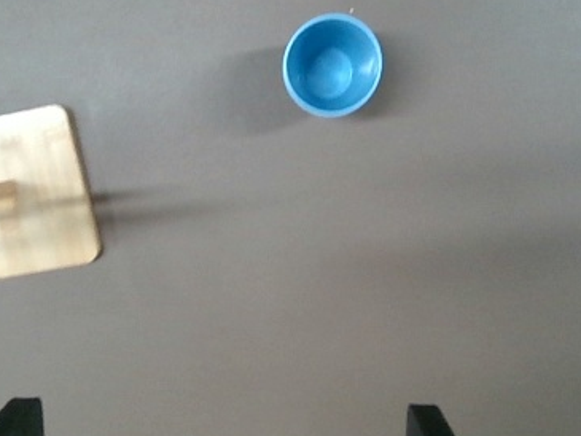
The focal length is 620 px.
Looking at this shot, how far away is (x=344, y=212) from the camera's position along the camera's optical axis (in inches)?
24.31

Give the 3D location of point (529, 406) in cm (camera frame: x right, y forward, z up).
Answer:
(24.6, 64.9, -19.5)

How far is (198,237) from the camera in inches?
24.61

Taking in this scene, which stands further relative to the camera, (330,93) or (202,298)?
(202,298)

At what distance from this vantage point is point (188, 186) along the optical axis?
0.62 meters

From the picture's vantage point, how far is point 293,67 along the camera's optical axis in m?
0.54

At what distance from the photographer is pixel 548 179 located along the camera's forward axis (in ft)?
2.00

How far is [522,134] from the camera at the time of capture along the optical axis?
601 mm

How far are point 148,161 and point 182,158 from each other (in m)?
0.03

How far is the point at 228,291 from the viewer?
63.4 centimetres

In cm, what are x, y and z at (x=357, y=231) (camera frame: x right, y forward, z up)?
(6.6, 62.1, -1.3)

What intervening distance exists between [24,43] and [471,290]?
0.51 m

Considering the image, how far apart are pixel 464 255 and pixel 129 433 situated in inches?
15.75

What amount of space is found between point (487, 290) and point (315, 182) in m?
0.20

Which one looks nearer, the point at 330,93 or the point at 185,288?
the point at 330,93

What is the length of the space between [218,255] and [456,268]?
23.9 cm

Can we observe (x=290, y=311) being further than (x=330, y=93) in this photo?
Yes

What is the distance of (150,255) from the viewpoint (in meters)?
0.63

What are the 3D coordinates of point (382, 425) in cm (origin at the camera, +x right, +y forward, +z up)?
(9.6, 65.6, -21.8)

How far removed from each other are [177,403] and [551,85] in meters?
0.49

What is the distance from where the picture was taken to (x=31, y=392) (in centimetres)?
65.7
